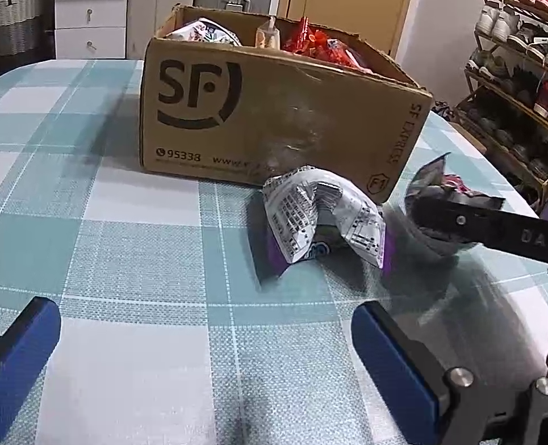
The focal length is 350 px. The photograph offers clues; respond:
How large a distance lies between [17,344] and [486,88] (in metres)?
2.367

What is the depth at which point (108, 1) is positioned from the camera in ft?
4.572

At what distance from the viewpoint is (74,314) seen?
16.7 cm

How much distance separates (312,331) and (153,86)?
0.199 meters

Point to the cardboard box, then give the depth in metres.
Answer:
(272, 117), 0.253 metres

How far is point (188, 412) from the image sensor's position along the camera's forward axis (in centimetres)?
14.8

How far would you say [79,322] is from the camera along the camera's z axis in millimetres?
164

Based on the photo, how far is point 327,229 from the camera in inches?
9.66

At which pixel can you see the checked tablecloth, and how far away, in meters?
[124,372], 0.153 meters

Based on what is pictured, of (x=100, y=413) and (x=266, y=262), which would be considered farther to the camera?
(x=266, y=262)

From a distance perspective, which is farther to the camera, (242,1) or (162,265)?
(242,1)

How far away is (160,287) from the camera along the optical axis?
0.652 ft

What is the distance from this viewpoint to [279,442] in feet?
0.485

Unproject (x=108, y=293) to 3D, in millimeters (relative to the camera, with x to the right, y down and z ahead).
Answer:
(-95, 43, 184)

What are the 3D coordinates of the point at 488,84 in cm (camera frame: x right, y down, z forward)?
(127.6, -73.9, 161.8)

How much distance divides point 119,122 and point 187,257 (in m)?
0.197

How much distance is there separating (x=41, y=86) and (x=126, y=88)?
0.121 meters

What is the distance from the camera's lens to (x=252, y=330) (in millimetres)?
193

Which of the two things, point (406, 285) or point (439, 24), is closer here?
point (406, 285)
